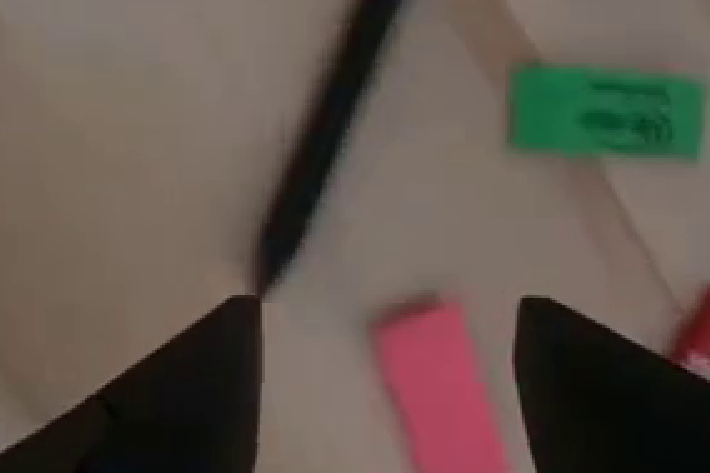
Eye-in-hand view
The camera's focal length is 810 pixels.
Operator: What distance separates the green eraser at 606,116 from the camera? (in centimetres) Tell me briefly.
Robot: In camera coordinates, the green eraser at 606,116 has a depth of 18.9 cm.
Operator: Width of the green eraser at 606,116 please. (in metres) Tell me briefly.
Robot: The green eraser at 606,116 is approximately 0.020 m in width.
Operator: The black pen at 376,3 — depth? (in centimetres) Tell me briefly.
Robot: The depth of the black pen at 376,3 is 17.3 cm.
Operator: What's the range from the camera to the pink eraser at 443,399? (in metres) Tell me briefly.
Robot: Relative to the camera, the pink eraser at 443,399 sits at a depth of 0.186 m.
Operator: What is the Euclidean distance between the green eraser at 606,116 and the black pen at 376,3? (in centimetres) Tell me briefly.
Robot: distance from the green eraser at 606,116 to the black pen at 376,3 is roughly 6.1 cm
